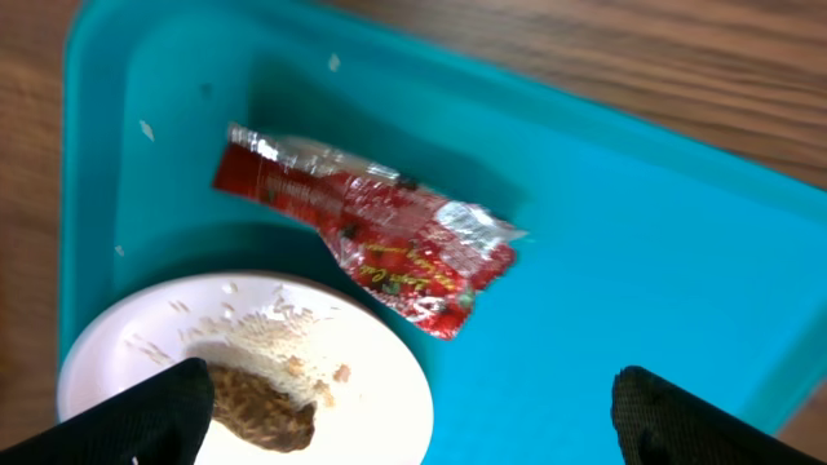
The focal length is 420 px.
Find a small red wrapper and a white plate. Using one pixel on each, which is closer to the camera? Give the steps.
Small red wrapper: pixel (418, 244), depth ≈ 17.6 cm
White plate: pixel (153, 330), depth ≈ 21.1 cm
Compare the depths: 17.6 < 21.1
Closer to the camera: small red wrapper
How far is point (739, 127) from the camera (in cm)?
20.3
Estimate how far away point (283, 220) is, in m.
0.20
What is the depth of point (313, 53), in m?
0.17
